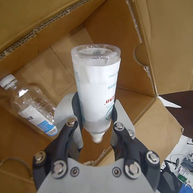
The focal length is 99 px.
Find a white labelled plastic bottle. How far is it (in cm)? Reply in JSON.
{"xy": [96, 79], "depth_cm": 8.2}
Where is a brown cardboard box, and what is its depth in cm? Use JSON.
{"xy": [20, 19], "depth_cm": 8.0}
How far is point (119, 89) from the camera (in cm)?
35.0
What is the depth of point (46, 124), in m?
0.22
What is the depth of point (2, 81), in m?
0.17
